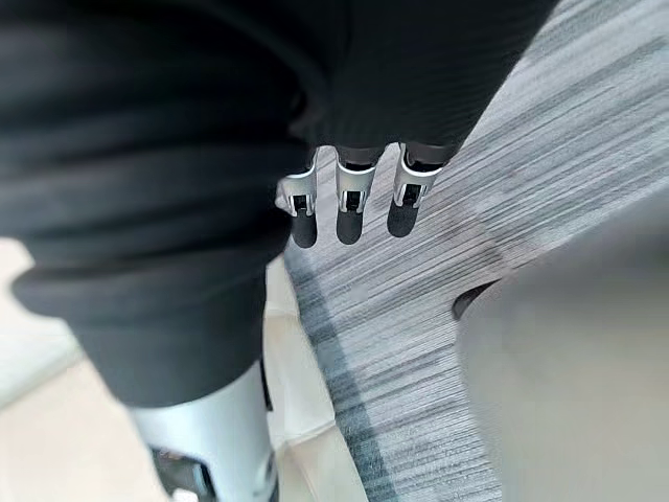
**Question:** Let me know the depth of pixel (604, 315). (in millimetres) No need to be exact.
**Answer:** 152

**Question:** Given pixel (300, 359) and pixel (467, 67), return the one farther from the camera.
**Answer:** pixel (300, 359)

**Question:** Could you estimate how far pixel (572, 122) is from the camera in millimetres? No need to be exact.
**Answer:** 524

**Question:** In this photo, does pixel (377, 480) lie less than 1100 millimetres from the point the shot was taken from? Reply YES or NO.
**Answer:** YES

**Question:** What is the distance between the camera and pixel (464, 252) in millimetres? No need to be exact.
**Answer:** 570

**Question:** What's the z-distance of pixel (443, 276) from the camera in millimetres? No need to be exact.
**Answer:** 580

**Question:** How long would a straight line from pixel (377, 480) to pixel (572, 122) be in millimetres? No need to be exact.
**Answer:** 713

